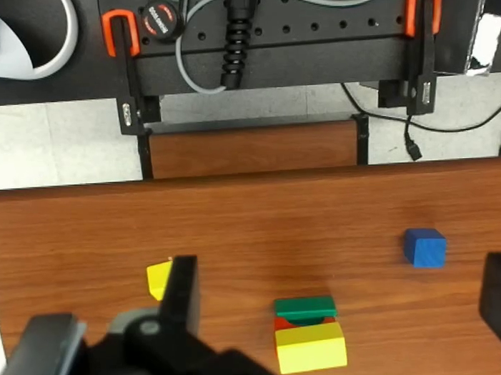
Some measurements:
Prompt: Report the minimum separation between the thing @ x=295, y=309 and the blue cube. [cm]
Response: 8.5 cm

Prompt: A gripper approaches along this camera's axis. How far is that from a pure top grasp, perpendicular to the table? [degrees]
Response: 14 degrees

